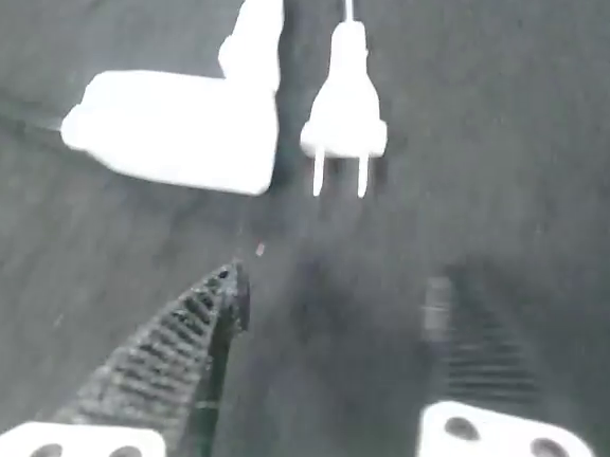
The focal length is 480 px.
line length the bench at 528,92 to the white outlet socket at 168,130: 10.8 centimetres
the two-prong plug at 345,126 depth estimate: 13.6 centimetres
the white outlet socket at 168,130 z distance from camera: 12.4 centimetres
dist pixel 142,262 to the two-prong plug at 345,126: 7.4 centimetres
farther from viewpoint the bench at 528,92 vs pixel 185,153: the bench at 528,92
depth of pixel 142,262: 14.7 centimetres
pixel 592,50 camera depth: 14.9 centimetres
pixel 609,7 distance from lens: 15.0 centimetres
